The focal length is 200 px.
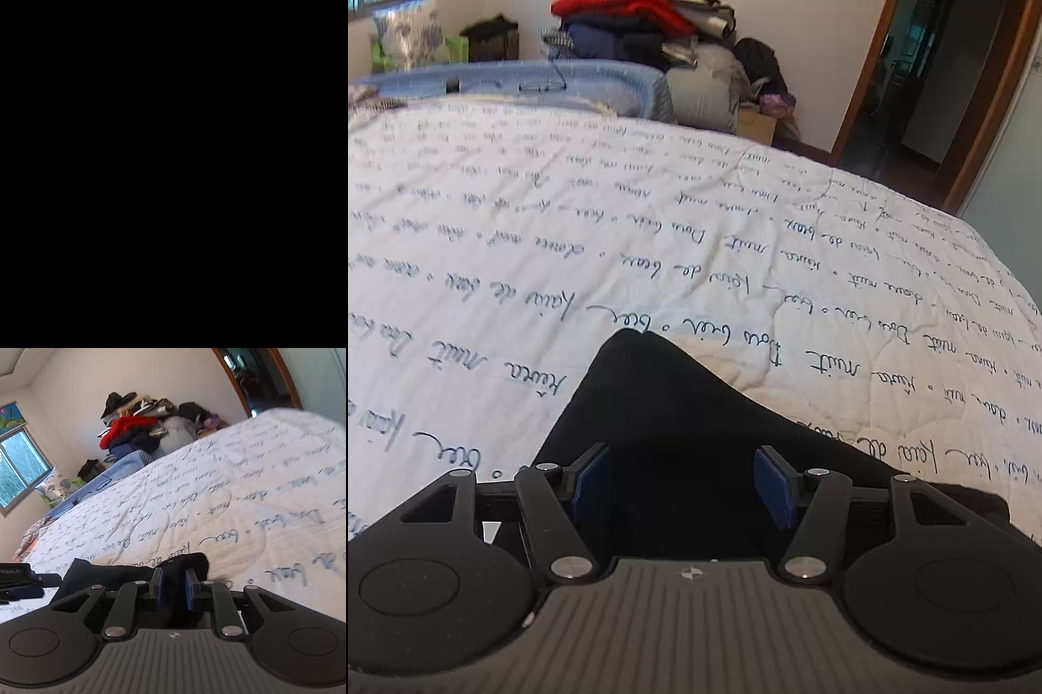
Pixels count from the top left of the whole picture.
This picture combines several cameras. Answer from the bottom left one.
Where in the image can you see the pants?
[192, 563]

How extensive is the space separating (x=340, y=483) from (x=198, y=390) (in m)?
2.376

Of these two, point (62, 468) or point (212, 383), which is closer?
point (212, 383)

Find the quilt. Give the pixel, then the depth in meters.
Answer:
(256,508), 0.237 meters

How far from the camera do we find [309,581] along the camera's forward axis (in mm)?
130

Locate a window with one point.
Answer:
(9, 467)

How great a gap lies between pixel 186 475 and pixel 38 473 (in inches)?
112.04

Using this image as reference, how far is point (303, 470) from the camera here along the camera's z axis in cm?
23.4

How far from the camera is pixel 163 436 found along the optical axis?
1.949m

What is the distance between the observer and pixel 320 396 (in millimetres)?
687

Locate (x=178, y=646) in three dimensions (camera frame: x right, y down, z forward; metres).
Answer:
(0.001, 0.036, 0.049)

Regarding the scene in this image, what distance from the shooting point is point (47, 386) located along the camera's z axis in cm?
211.2

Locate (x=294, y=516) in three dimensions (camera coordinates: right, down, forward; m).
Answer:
(0.133, -0.006, 0.189)

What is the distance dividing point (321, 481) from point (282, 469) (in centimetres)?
7.6

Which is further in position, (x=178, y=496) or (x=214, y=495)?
(x=178, y=496)

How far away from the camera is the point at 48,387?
6.975ft

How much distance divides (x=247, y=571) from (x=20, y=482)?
2.946 m

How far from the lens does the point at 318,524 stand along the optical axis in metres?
0.161

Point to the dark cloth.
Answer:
[113,574]

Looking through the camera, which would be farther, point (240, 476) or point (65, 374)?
point (65, 374)

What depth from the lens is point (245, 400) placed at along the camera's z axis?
6.487 feet
